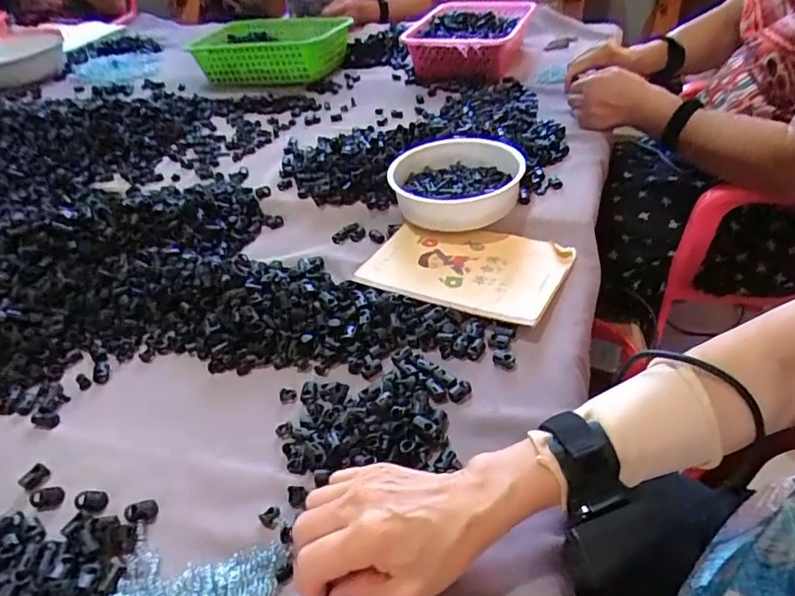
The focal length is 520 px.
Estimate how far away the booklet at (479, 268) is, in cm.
57.1
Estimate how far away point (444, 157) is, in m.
0.628
